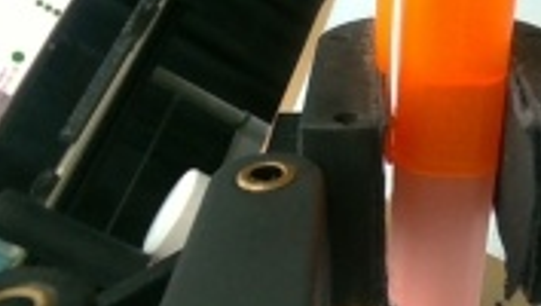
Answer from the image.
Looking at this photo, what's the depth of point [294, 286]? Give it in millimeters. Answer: 62 millimeters.
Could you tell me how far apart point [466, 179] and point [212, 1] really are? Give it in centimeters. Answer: 224.3 centimeters.
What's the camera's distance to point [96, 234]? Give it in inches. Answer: 7.1 inches.
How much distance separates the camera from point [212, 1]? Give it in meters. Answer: 2.272 meters.
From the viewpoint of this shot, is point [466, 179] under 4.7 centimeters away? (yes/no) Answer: No.
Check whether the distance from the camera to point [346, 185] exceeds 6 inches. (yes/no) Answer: No.
